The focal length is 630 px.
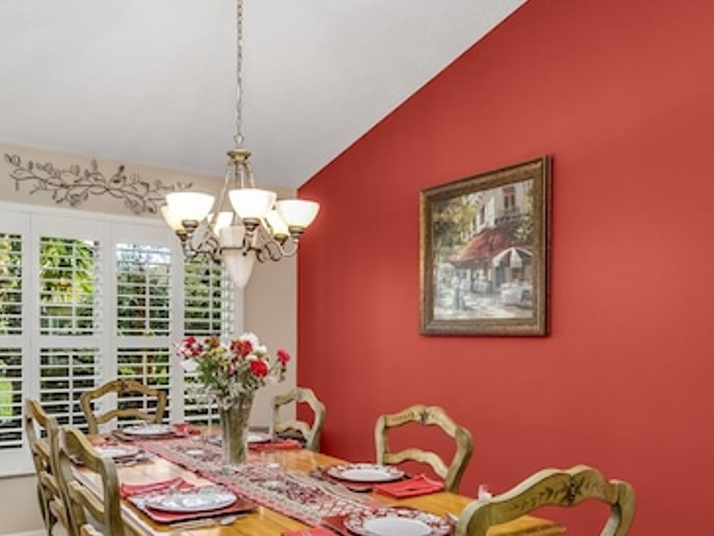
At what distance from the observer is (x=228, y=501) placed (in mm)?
1918

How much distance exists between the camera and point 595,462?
2.99m

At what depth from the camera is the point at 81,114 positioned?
12.1ft

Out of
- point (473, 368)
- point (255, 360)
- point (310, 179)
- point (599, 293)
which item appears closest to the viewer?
point (255, 360)

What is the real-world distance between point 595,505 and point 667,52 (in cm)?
204

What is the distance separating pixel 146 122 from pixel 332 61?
1.23m

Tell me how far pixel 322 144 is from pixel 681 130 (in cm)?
237

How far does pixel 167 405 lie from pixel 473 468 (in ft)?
7.08

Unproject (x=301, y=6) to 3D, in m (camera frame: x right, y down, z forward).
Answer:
(-0.29, -1.29, 3.18)

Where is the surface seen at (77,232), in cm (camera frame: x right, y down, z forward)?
(-183, -23, 396)

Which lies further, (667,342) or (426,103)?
(426,103)

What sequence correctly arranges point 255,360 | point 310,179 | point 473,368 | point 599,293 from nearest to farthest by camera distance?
1. point 255,360
2. point 599,293
3. point 473,368
4. point 310,179

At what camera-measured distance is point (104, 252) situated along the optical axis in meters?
4.08

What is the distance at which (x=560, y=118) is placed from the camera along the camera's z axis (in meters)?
3.24

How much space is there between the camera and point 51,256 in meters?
3.86

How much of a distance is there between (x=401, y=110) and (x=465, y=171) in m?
0.73

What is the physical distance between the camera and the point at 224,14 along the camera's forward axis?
10.3 feet

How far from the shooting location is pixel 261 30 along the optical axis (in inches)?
131

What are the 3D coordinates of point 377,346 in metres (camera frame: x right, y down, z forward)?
(0.13, 0.53, 4.22)

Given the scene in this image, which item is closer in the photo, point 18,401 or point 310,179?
point 18,401

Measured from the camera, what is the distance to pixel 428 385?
3.82 meters

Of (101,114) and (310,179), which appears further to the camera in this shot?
(310,179)

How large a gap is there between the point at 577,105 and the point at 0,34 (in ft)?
9.24
